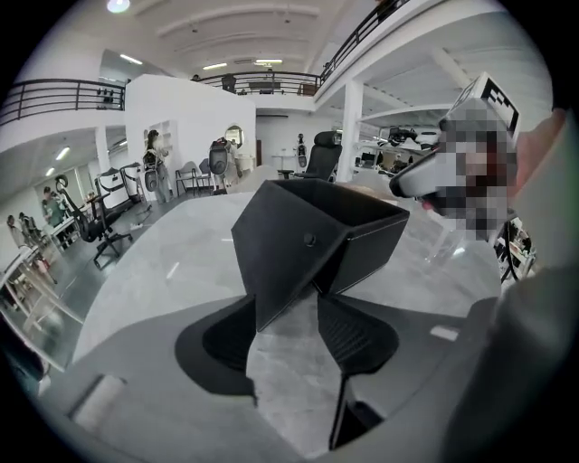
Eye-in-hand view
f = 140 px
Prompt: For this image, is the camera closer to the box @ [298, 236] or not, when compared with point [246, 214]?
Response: yes

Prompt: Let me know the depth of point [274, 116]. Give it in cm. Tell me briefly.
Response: 416 centimeters or so.

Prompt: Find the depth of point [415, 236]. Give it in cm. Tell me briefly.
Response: Looks like 28 centimeters.

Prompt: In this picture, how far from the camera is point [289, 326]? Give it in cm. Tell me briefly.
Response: Roughly 12 centimeters from the viewpoint.

